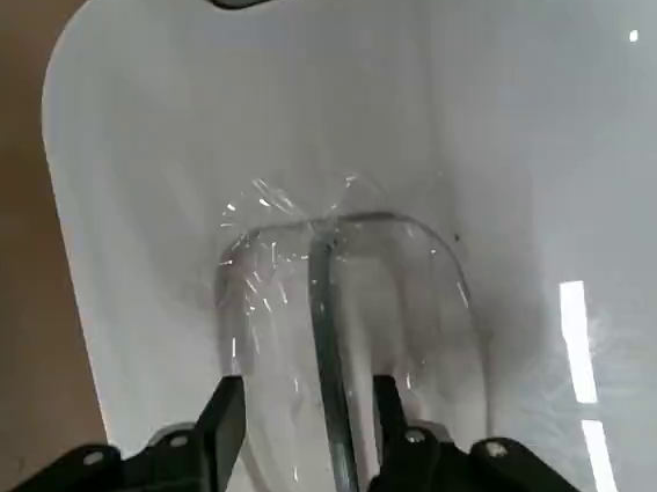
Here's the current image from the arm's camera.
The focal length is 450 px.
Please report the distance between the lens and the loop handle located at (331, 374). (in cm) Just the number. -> 17.8
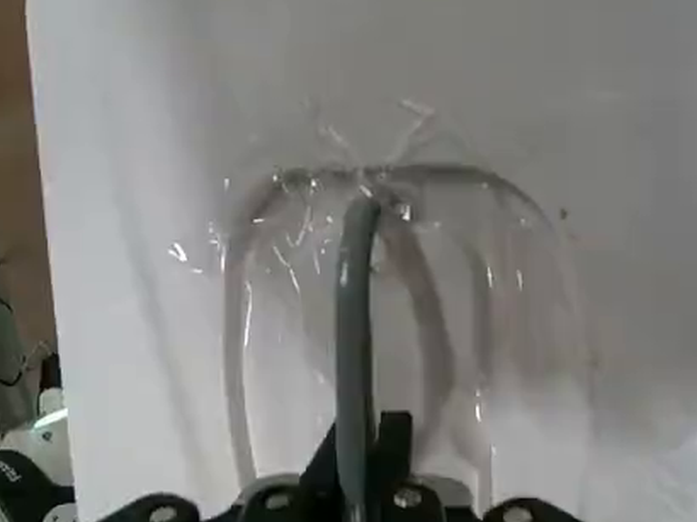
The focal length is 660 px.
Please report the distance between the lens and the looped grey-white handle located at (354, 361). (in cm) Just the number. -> 15.0
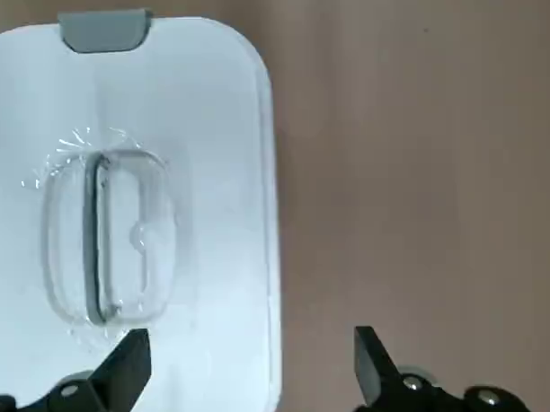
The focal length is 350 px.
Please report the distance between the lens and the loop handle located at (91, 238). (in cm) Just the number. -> 24.7
